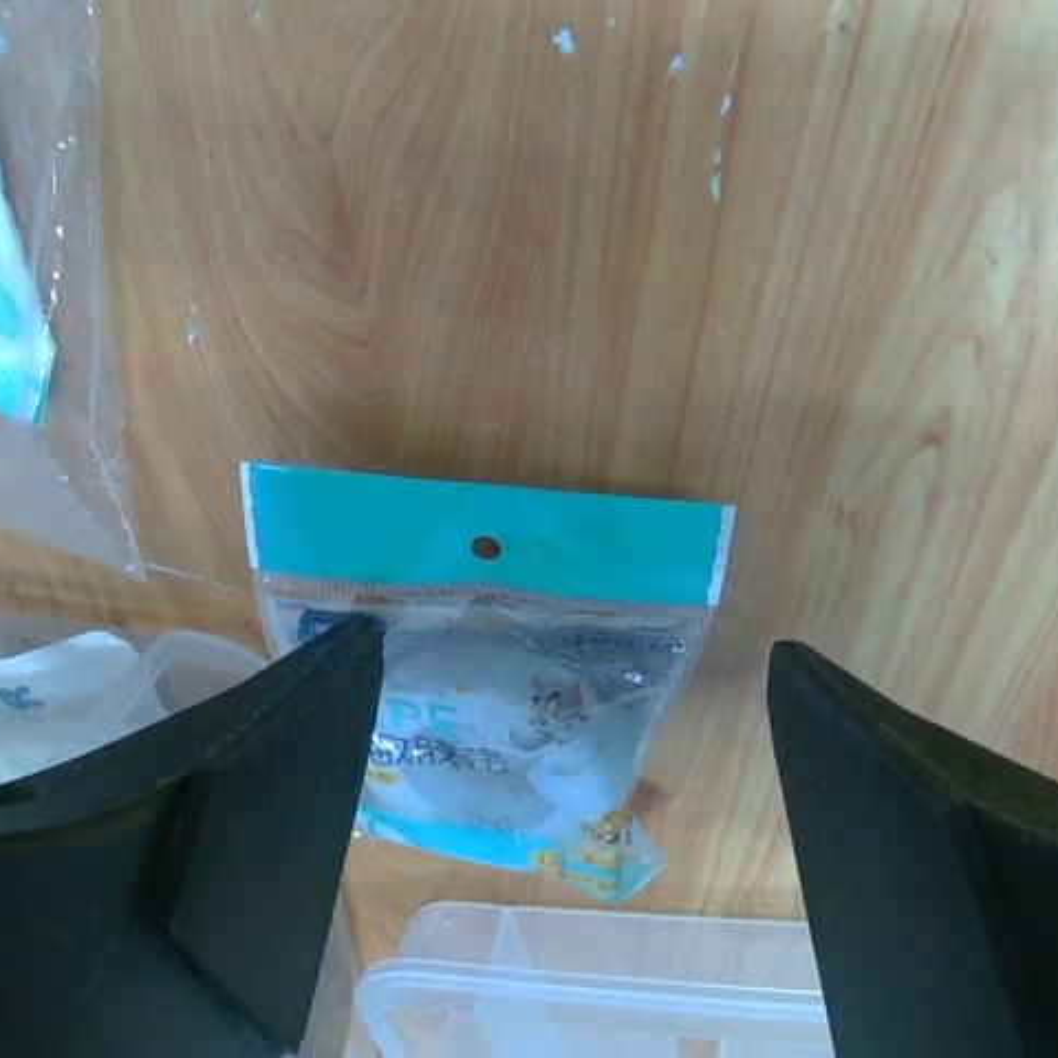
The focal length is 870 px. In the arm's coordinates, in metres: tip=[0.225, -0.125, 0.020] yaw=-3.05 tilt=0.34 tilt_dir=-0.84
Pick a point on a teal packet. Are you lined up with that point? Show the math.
Teal packet: pixel (545, 616)
Spot straight below the gripper: (571, 644)
Gap right in the picture: about -0.004 m
Gap up in the picture: about 0.006 m
Picture right, in the arm's axes = (cos(yaw), sin(yaw)) = (cos(-3.05), sin(-3.05)) = (-0.996, -0.091)
Picture up, in the arm's axes = (-sin(yaw), cos(yaw)) = (0.091, -0.996)
Move = gap right * picture right + gap up * picture up = -0.004 * (-0.996, -0.091) + 0.006 * (0.091, -0.996) = (0.005, -0.006) m
New position = tip + move = (0.225, -0.125) + (0.005, -0.006) = (0.230, -0.131) m
Length of the move = sqrt(0.005^2 + (-0.006)^2) = 0.008 m
Lined up (within 0.02 m)? 0.008 < 0.02, so yes
